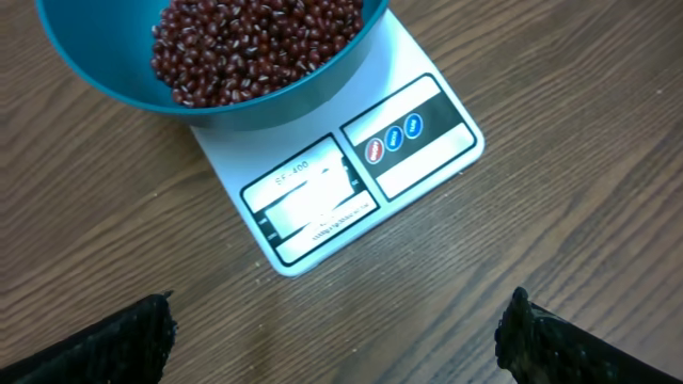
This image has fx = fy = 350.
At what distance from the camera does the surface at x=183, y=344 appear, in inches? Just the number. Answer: 8.5
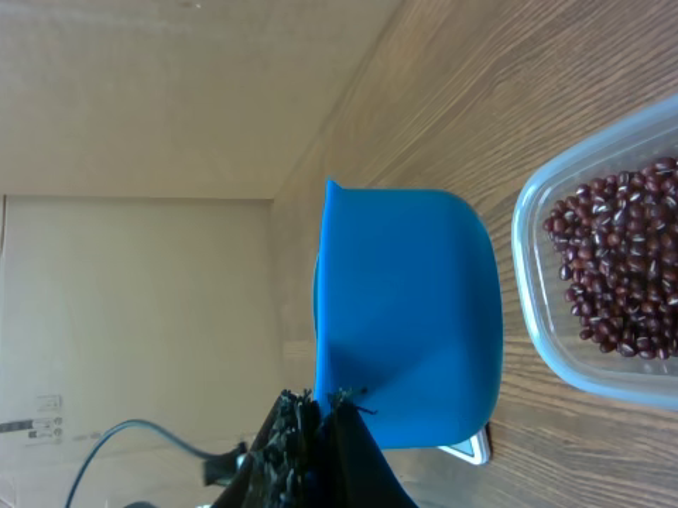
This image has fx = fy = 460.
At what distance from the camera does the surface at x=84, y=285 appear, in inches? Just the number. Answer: 40.8
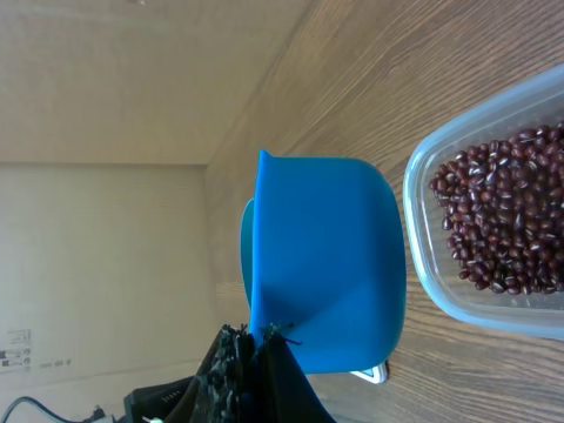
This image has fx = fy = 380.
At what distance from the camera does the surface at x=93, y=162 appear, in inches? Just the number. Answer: 40.5
